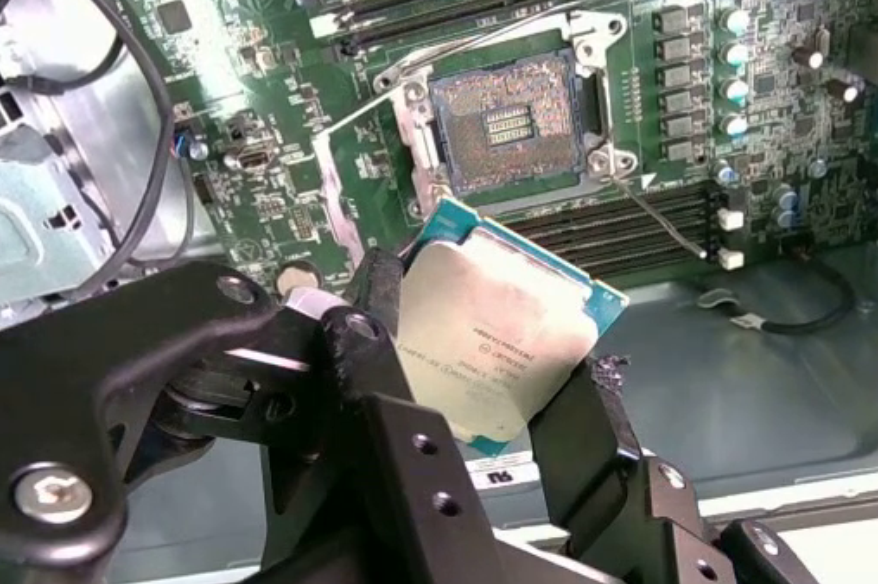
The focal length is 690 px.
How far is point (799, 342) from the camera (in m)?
0.28
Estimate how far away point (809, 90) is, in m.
0.28
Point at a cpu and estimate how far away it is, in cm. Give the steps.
Position in the image: (498, 353)
Edge pixels: (403, 271), (564, 382)
Apparent size = √((564 - 403)² + (382 - 271)²) = 196 px
True size ≈ 4.2 cm
Depth = focal length · true size / apparent size = 690 · 4.2 / 196 = 14.8 cm
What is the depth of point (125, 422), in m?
0.08
